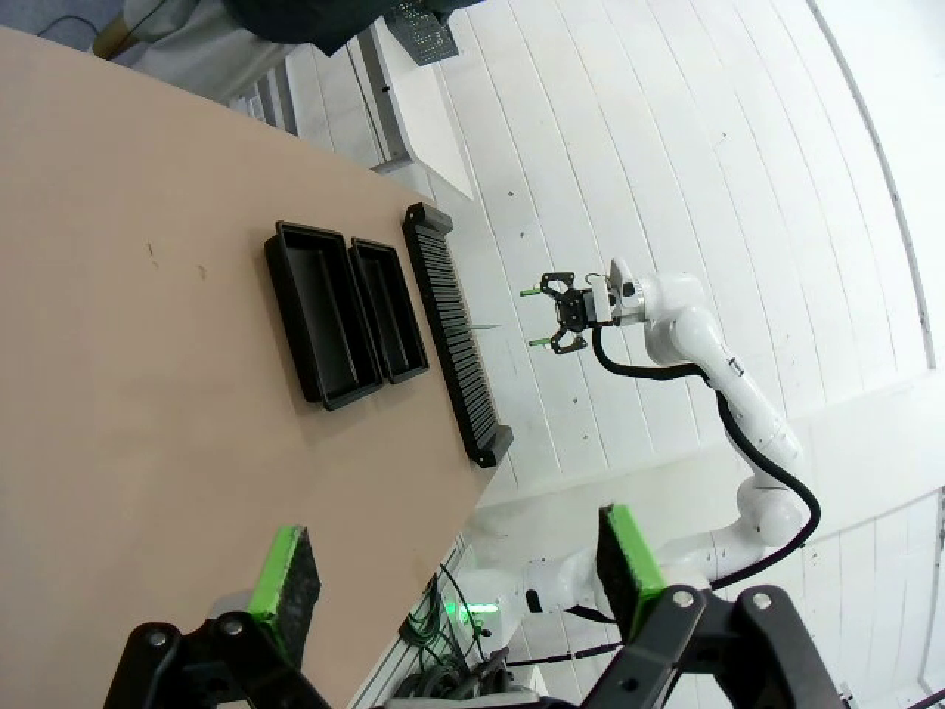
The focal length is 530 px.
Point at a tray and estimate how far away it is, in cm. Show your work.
Position in the image: (310, 266)
Opposite edges: (299, 225), (346, 404)
Span in the image = √((346 - 299)² + (404 - 225)²) = 185 px
Actual span ≈ 18.7 cm
Depth = focal length · actual span / span in the image = 530 · 18.7 / 185 = 53.6 cm
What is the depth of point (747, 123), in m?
1.785
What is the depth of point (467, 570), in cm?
108.4
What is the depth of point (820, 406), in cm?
179.2
